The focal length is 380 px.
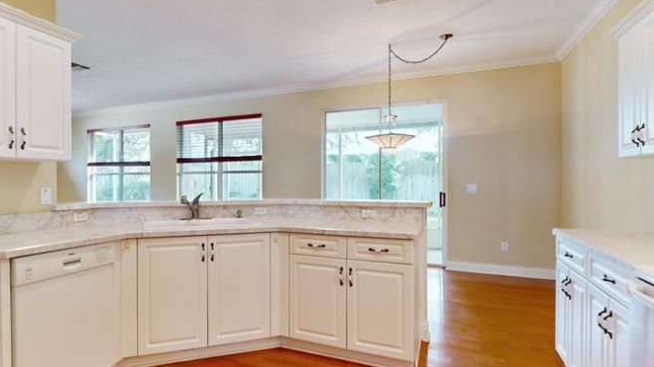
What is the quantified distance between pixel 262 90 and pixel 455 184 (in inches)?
130

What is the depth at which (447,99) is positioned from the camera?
216 inches

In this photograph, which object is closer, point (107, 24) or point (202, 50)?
point (107, 24)

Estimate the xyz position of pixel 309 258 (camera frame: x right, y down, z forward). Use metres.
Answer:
(-0.15, 0.51, 2.62)

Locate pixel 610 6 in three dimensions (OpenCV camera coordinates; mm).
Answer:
(2261, -1461, 3585)

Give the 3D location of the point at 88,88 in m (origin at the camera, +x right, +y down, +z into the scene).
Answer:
(-3.85, -1.54, 5.55)

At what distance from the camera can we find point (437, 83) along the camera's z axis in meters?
5.52

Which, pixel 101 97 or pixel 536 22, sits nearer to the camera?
pixel 536 22

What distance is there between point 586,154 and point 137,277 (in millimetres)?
4296

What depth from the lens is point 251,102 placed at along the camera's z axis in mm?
6479

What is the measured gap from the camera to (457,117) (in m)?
5.44

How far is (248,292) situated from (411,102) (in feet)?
13.0

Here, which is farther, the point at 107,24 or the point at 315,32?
the point at 315,32

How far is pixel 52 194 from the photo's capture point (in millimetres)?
2359

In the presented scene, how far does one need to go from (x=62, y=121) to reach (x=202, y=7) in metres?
1.62

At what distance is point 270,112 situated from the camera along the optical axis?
6.38 metres

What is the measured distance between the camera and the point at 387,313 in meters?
2.48

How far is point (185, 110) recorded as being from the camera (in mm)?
6800

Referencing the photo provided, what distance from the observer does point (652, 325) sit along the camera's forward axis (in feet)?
5.08

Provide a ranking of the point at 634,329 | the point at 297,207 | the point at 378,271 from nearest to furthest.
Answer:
the point at 634,329 → the point at 378,271 → the point at 297,207

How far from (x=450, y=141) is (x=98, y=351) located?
4774mm

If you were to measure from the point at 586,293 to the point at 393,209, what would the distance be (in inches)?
45.7

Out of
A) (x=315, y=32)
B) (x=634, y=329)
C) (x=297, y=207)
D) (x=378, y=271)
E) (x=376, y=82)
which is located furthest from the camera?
(x=376, y=82)
